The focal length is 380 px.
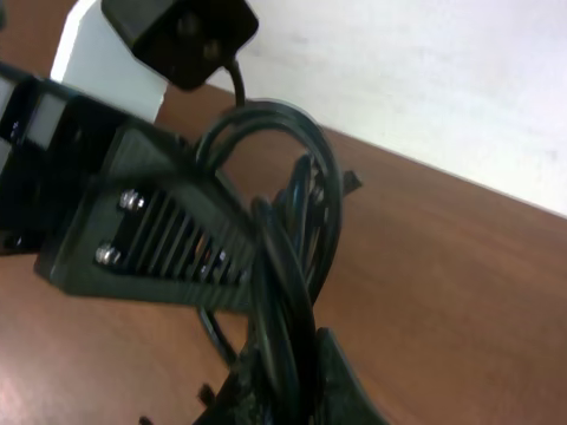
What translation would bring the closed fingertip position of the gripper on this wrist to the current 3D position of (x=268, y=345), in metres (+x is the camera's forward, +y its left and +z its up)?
(-0.018, 0.007, 0.008)

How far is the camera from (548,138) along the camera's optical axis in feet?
1.672

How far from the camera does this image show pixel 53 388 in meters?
0.477

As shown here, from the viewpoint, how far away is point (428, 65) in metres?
0.564

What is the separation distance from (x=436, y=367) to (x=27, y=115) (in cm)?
45.7

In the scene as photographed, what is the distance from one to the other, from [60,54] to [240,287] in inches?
4.16

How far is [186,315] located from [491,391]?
0.384m

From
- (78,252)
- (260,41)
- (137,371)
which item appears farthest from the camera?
(260,41)

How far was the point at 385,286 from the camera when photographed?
517 millimetres

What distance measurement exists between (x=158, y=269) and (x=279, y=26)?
0.683 m

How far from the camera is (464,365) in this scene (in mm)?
433

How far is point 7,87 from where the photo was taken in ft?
0.374

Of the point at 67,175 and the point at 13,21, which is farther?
the point at 13,21

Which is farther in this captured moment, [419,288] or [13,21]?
[13,21]

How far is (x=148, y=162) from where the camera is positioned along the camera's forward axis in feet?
0.436

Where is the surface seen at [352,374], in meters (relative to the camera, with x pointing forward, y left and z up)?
(0.069, -0.013, -0.030)

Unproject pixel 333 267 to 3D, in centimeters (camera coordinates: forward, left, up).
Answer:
(55.0, -7.3, -7.9)

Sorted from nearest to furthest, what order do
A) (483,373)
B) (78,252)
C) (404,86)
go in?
(78,252) → (483,373) → (404,86)

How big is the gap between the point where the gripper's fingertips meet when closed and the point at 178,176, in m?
0.073

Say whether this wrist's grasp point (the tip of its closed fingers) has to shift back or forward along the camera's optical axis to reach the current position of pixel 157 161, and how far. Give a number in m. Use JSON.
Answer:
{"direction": "forward", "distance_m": 0.038}

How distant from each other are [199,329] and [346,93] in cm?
47.9

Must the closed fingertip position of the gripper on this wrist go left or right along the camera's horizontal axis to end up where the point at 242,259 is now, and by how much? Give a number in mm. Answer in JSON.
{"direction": "left", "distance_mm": 18}

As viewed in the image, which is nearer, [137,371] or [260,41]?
[137,371]

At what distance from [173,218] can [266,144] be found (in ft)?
2.151

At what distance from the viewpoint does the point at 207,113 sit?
2.894 feet

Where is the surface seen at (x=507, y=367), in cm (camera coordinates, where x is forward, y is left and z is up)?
(42.4, -25.6, -17.8)

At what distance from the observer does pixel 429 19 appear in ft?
1.716
